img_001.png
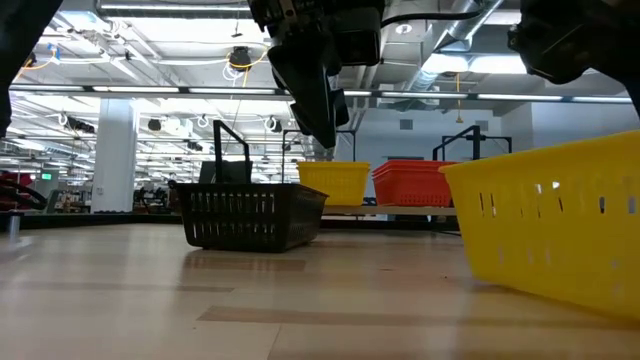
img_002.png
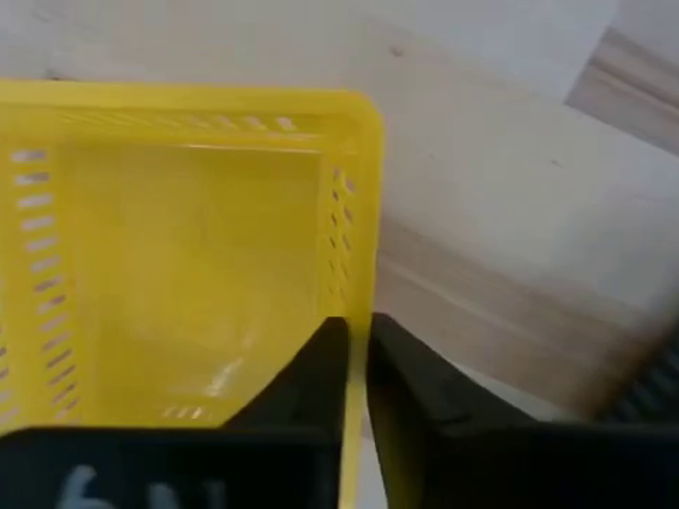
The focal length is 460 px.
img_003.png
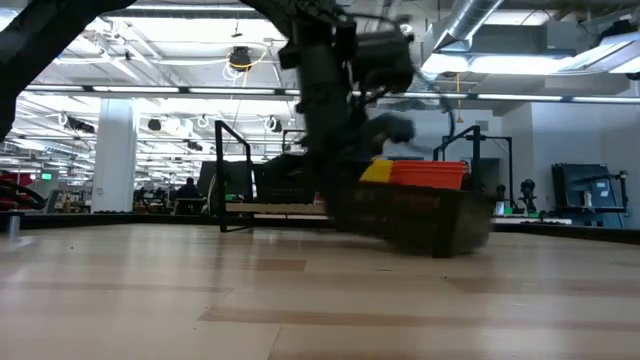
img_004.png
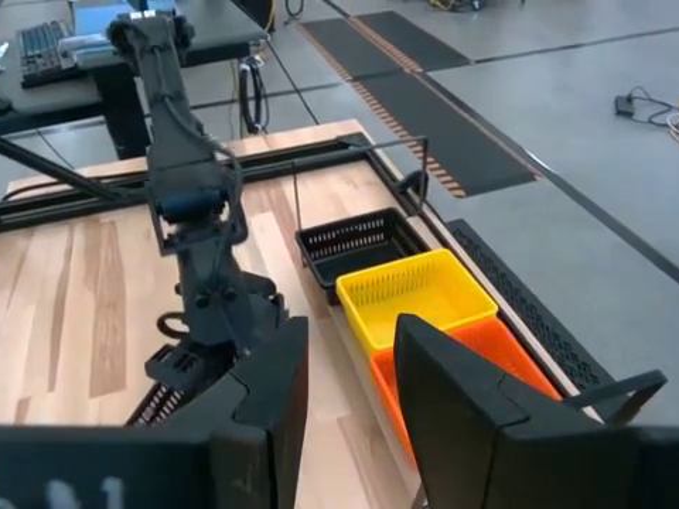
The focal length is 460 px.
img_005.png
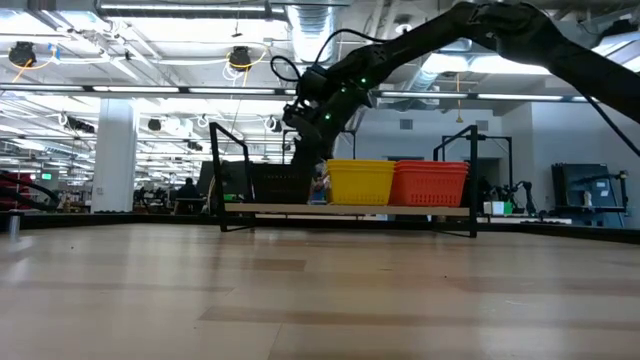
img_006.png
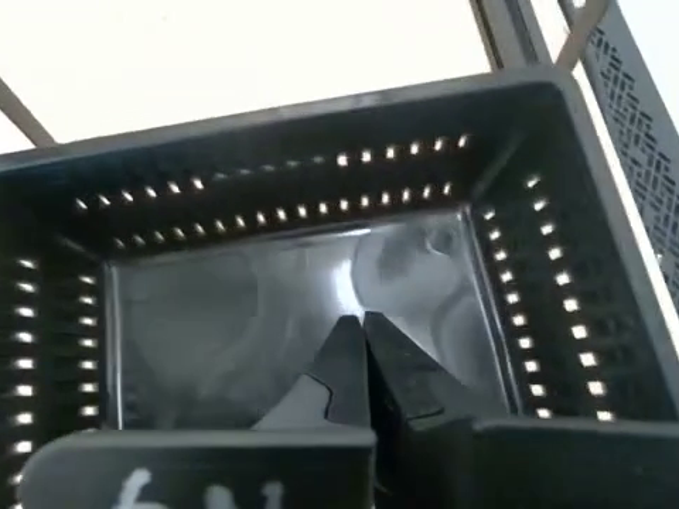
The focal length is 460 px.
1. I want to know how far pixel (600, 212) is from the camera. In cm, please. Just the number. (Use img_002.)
15.2
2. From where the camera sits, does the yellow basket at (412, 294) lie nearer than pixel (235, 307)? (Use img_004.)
Nope
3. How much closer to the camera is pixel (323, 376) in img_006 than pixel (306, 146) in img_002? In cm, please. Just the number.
6.8
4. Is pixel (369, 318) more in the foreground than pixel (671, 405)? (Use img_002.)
Yep
